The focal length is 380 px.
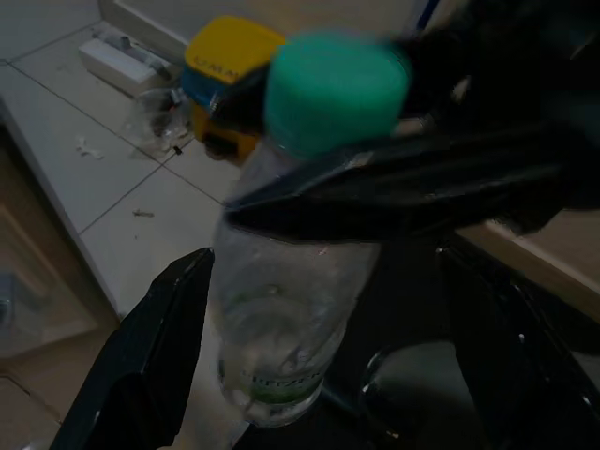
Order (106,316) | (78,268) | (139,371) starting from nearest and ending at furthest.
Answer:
(139,371) < (78,268) < (106,316)

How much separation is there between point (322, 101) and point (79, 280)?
561 mm

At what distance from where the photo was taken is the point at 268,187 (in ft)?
0.28

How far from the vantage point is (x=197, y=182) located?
1.04 meters

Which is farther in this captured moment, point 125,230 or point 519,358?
point 125,230

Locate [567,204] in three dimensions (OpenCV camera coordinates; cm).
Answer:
(6.6, -0.5, 9.3)

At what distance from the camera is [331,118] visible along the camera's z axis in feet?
0.25

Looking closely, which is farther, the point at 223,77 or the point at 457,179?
the point at 223,77

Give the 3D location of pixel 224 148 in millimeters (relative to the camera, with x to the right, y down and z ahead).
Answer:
(-225, -216, 1097)

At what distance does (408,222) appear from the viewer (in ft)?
0.27

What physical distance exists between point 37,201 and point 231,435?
0.59 metres

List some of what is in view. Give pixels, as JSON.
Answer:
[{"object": "bottle", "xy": [286, 320]}]

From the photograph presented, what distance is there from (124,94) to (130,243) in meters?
0.50

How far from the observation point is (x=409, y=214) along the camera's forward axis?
0.266 ft

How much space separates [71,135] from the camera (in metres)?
1.02

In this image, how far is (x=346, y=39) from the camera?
0.09m

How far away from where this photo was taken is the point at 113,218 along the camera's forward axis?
3.056 feet
